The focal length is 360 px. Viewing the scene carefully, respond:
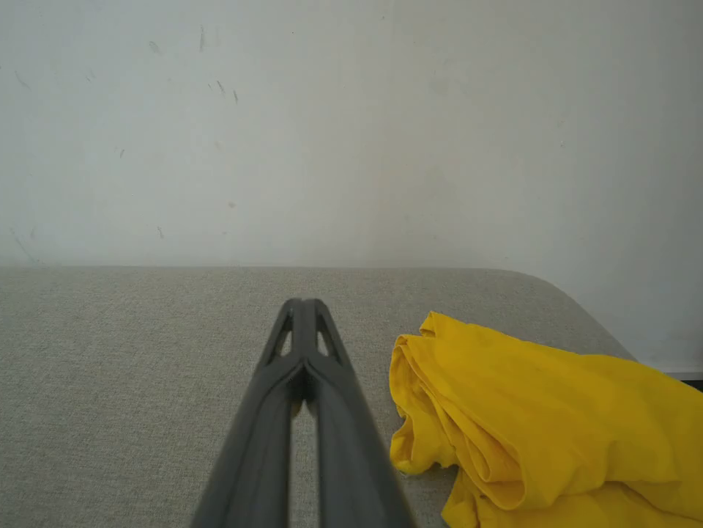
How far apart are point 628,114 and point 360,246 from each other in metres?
0.40

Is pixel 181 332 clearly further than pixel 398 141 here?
No

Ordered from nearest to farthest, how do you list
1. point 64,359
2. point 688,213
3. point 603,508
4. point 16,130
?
1. point 603,508
2. point 64,359
3. point 16,130
4. point 688,213

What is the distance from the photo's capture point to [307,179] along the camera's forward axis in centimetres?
52.6

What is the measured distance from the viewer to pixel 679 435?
242 millimetres

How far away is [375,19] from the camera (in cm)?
43.4

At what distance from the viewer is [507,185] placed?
54.7 centimetres

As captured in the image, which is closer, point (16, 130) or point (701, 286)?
point (16, 130)

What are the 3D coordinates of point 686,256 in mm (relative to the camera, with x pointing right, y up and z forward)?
(530, 12, 618)

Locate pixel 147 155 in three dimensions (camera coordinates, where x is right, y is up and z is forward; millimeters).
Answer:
(-300, 160, 495)

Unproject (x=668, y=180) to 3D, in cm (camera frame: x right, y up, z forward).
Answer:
(45.1, 12.0, 55.2)

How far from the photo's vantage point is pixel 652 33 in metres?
0.46

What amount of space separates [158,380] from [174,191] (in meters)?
0.35

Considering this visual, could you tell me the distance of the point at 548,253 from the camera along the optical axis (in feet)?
1.99

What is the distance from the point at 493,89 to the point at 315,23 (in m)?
0.24

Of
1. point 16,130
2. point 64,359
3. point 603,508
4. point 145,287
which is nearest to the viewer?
point 603,508

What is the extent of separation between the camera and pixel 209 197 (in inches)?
20.94

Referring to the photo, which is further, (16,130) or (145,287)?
(16,130)

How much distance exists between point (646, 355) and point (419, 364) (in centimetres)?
69.3

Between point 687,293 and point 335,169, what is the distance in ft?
2.07

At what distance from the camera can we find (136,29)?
16.31 inches

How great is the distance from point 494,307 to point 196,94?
0.45 m

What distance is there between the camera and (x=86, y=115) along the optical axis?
0.46 m
